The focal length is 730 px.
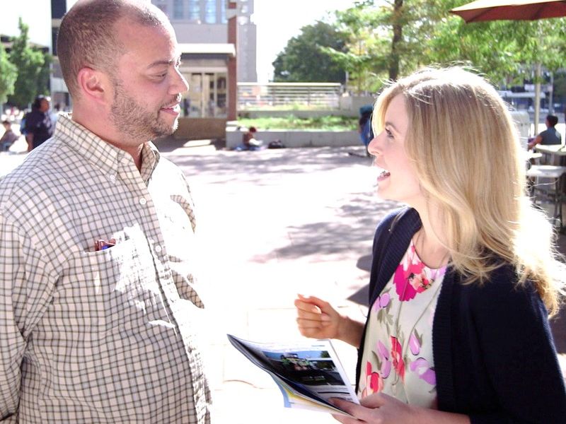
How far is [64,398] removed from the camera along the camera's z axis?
6.40 ft

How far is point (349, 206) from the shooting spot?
36.6ft

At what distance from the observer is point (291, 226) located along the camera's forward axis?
31.2 feet

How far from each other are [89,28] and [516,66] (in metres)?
14.6

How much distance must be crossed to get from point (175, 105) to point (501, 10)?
6855 millimetres

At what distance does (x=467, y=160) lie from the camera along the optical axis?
5.96ft

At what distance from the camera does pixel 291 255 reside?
25.7ft

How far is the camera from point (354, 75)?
84.0 feet

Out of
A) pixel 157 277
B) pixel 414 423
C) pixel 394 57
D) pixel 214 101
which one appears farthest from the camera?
pixel 214 101

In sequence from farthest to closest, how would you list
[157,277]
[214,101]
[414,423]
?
[214,101] > [157,277] > [414,423]

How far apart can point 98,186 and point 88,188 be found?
4 centimetres

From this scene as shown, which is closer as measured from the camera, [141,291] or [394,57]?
[141,291]

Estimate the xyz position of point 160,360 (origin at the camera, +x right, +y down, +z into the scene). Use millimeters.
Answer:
(-340, 411, 2016)

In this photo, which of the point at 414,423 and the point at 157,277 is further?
the point at 157,277

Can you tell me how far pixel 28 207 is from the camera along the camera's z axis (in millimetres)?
1862

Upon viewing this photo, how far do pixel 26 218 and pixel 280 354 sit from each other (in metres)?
0.74

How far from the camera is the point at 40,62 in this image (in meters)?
62.7

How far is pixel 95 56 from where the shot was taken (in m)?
2.11

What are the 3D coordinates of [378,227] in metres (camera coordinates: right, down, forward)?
(0.30, 0.05, 2.33)

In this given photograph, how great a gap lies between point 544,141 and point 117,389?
460 inches

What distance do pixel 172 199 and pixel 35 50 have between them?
67.2 meters

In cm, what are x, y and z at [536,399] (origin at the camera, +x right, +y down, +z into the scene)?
(58, 43, 167)

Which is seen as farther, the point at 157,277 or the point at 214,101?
the point at 214,101
